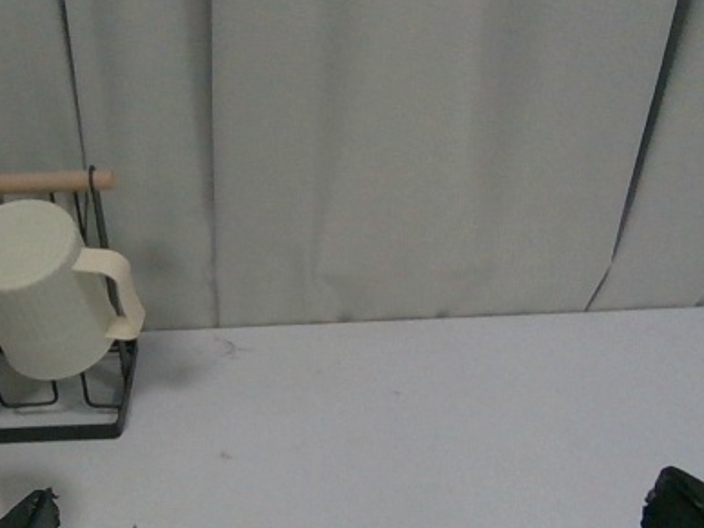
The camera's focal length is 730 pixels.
Which of the spot at (x=69, y=135) or the spot at (x=481, y=519) is the shorter distance from the camera? Use a full sentence.
Answer:
Of the spot at (x=69, y=135) and the spot at (x=481, y=519), the camera is closer to the spot at (x=481, y=519).
From the camera, how far is the spot at (x=465, y=521)? Use a full sentence.
Answer:
Relative to the camera, the spot at (x=465, y=521) sits at a depth of 17.7 inches.
I need to know which is nearer the camera, the spot at (x=129, y=49) or the spot at (x=487, y=209). Use a full sentence.
Answer:
Between the spot at (x=129, y=49) and the spot at (x=487, y=209), the one that comes first in depth is the spot at (x=129, y=49).
Along the viewing direction, how far away is the spot at (x=668, y=376)? Use a full sentence.
Answer:
The camera sees the spot at (x=668, y=376) at a depth of 24.1 inches.
Could you estimate how far the spot at (x=521, y=11) is from the camera? Use a full sentence.
Answer:
Measured from the camera, the spot at (x=521, y=11) is 21.0 inches away.
How distant is the spot at (x=487, y=209) from the spot at (x=129, y=49)? Use a full sentence.
Answer:
distance from the spot at (x=129, y=49) to the spot at (x=487, y=209) is roughly 12.0 inches
What's the length of the vector from the spot at (x=521, y=11) to the spot at (x=668, y=376)? Use a full sentence.
Answer:
Between the spot at (x=521, y=11) and the spot at (x=668, y=376), the distance is 12.2 inches.
